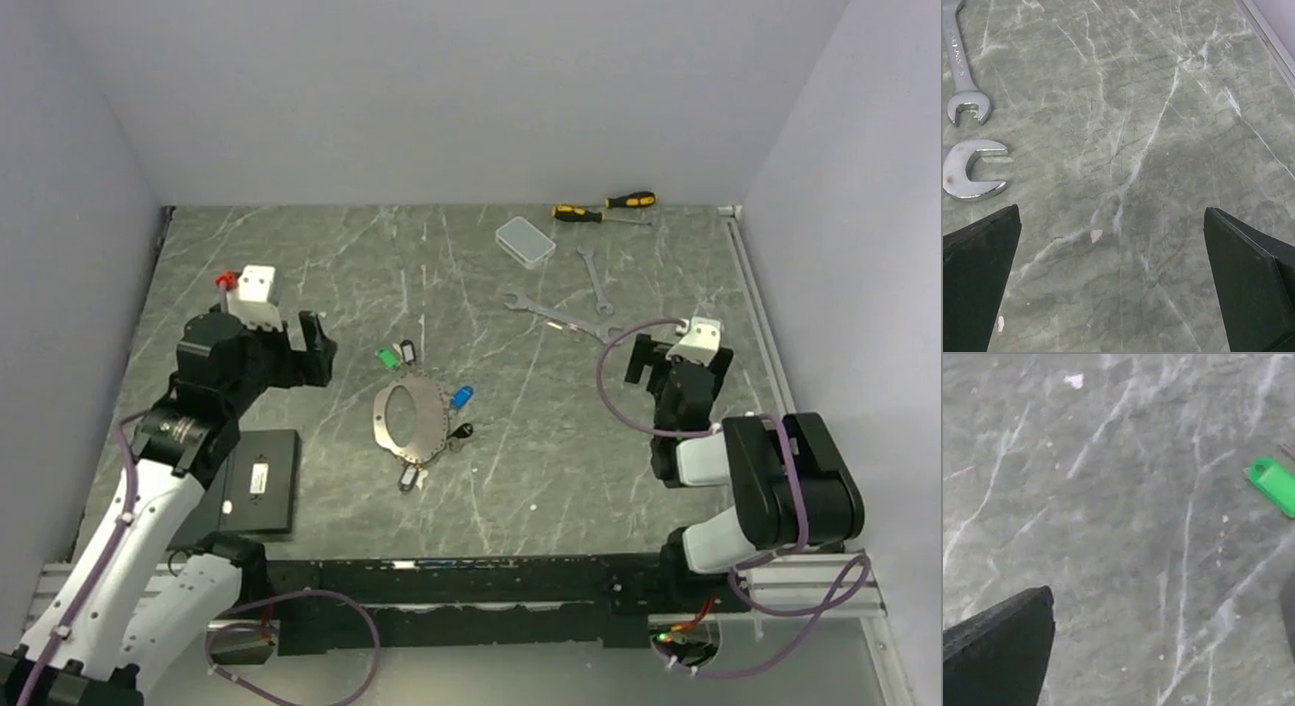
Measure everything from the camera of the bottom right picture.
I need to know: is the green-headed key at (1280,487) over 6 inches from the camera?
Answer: Yep
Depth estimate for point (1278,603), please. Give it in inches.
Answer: 13.9 inches
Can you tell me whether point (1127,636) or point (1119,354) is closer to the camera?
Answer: Point (1127,636)
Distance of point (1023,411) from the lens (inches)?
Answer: 15.7 inches
